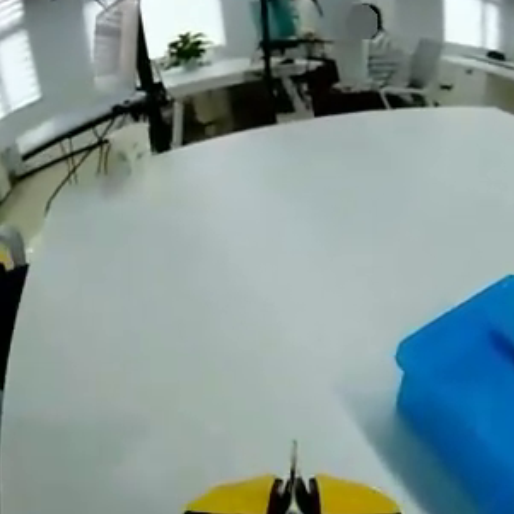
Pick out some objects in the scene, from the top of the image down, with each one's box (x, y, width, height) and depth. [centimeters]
- green potted plant: [167, 32, 43, 36], 234.3 cm
- gray office chair: [379, 39, 63, 70], 176.9 cm
- white desk: [161, 58, 153, 91], 168.2 cm
- white cabinet: [435, 61, 53, 45], 244.5 cm
- white desk: [17, 92, 126, 67], 54.0 cm

